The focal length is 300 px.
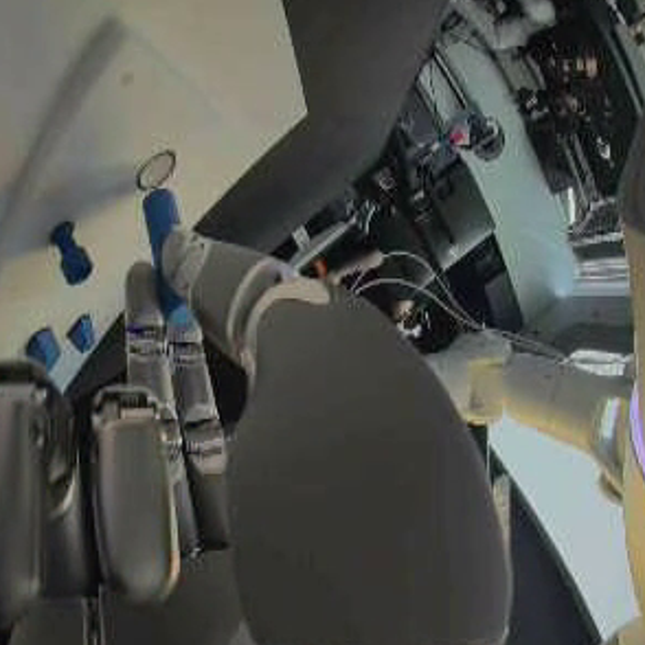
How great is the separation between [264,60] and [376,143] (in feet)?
1.24

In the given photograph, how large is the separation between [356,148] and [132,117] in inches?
14.20

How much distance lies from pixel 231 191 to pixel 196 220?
0.04 m

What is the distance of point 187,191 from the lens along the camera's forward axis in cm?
16.4

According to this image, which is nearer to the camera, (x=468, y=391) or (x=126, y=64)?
(x=126, y=64)

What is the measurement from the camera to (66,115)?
2.39 inches

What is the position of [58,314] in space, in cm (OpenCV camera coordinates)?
(-15.9, -1.0, 13.2)

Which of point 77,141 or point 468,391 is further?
point 468,391

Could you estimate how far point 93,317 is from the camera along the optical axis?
0.579 ft

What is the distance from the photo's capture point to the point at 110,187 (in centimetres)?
10.2

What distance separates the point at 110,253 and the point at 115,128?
0.269 ft

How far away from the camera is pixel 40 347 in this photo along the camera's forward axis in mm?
120

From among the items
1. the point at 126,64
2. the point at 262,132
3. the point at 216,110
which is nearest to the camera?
the point at 126,64

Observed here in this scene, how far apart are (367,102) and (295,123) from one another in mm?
114

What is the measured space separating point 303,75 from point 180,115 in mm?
92

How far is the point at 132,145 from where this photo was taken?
0.10 metres

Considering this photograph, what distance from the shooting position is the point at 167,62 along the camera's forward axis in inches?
3.22

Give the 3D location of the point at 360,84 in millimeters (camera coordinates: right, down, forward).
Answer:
(41, -164, 232)

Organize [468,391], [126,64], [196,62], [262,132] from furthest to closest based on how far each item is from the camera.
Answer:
[468,391]
[262,132]
[196,62]
[126,64]

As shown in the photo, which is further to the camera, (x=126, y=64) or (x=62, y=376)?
(x=62, y=376)

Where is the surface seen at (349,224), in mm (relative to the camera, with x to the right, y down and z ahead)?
(137, -367, 1390)

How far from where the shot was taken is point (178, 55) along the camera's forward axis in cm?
8.4

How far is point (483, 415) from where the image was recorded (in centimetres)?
45.1
